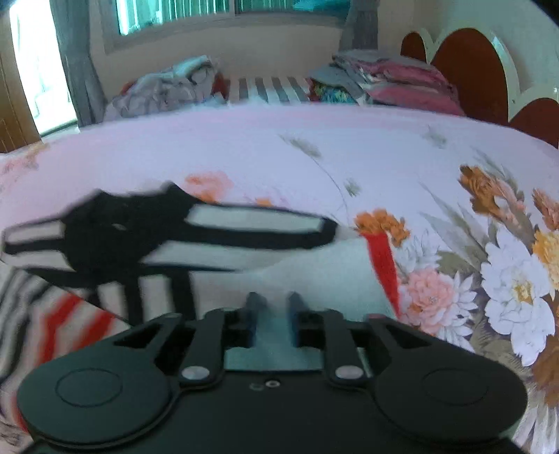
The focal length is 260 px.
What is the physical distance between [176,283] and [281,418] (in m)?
0.142

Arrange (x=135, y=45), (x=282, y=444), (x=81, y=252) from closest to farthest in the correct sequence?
(x=282, y=444) < (x=81, y=252) < (x=135, y=45)

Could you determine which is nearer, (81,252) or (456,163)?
(81,252)

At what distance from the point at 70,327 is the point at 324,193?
0.249 metres

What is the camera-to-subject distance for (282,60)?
139.7 centimetres

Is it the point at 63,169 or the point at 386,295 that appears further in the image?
the point at 63,169

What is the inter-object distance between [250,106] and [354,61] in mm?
803

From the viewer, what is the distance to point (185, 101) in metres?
1.057

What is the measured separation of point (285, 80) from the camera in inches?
55.44

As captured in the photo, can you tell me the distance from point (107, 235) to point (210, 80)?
122.3cm

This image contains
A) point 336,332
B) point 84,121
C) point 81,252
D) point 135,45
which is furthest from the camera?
point 84,121

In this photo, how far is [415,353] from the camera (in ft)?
0.195

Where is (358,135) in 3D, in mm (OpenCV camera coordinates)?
(114, -140, 323)

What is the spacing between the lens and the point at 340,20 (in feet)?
4.056

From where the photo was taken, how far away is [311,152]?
29.2 cm

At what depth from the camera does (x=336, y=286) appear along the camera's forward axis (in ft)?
0.536

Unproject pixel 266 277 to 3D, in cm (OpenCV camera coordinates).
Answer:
(-0.6, 2.6, 17.1)

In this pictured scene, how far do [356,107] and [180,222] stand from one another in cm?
34.7

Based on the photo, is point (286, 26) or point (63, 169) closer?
point (63, 169)

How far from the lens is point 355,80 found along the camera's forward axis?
0.832 metres

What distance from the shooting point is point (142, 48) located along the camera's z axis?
1189 millimetres

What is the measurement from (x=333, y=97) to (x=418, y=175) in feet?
2.862

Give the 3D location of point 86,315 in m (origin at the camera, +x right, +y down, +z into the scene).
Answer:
(-0.136, 0.056, 0.144)
